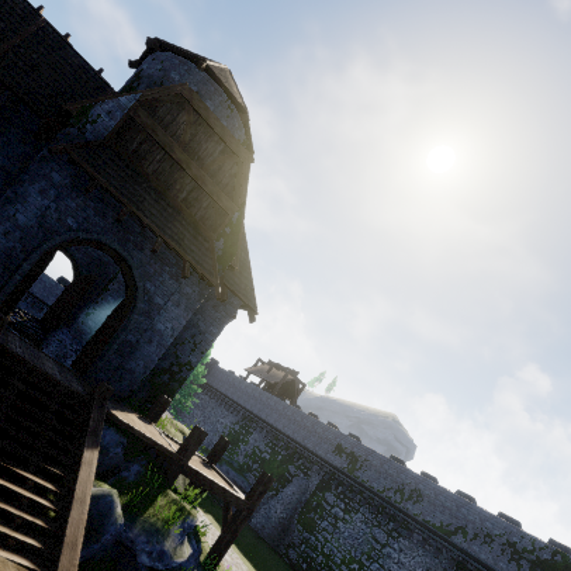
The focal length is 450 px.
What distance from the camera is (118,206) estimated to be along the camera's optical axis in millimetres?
13011

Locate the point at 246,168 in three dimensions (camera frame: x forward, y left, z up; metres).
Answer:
(15.31, 1.41, 3.85)

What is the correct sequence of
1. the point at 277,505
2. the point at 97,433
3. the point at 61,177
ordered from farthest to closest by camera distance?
the point at 277,505
the point at 61,177
the point at 97,433

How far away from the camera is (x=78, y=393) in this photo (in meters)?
10.1

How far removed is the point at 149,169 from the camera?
1353cm

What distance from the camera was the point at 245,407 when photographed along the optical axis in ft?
152

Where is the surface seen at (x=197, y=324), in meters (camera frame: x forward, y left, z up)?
(17.92, 3.67, -1.60)

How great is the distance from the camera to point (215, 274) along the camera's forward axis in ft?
46.6

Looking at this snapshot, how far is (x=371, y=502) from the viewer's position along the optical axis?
31430 mm

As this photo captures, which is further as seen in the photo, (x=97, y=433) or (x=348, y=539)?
(x=348, y=539)

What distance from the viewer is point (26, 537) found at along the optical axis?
264 inches

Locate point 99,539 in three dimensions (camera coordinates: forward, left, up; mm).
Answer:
(8035, 3680, -5008)

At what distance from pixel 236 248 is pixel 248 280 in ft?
13.3

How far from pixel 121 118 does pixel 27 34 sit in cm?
546

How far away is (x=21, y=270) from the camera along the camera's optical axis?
448 inches

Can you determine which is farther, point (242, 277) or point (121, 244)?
point (242, 277)

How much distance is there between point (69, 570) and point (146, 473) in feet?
13.9

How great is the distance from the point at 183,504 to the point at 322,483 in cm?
2655

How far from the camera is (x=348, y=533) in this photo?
3086 centimetres

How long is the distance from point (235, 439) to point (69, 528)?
3931 cm

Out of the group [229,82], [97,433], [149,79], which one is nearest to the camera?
[97,433]

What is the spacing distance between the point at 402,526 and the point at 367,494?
318 centimetres

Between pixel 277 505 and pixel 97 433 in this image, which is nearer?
pixel 97 433
